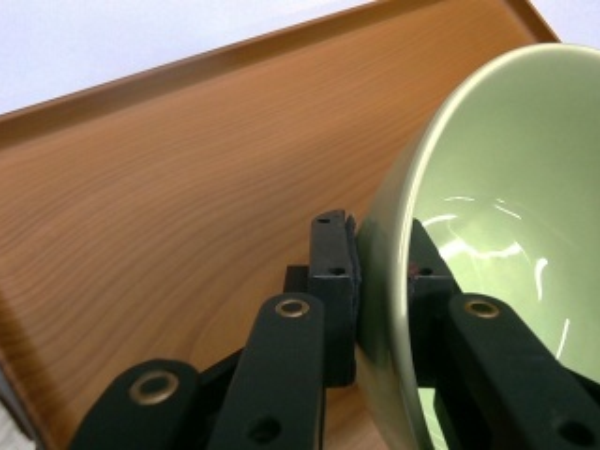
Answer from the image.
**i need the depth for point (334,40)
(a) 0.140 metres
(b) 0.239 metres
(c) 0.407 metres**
b

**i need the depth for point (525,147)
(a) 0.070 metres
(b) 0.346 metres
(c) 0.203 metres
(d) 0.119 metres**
d

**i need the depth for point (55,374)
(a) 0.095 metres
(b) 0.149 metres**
b

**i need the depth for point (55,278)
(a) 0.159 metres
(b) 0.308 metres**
a

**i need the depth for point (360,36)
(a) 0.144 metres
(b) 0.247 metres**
b

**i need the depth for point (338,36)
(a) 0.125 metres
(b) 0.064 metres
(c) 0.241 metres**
c

